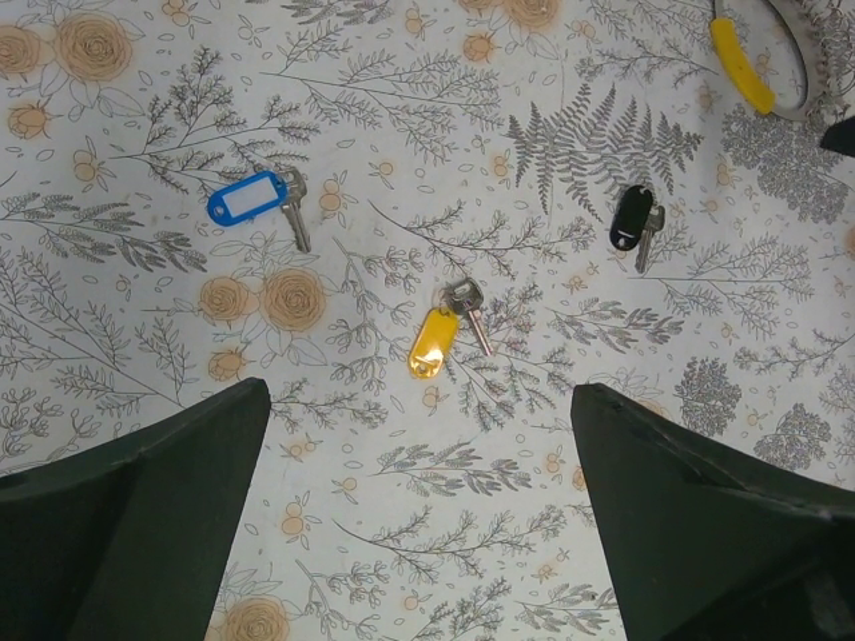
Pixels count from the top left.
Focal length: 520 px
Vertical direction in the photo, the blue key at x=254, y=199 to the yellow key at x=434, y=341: down.
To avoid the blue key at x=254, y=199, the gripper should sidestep right.
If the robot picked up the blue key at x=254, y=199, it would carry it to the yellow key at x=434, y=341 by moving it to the right in the frame.
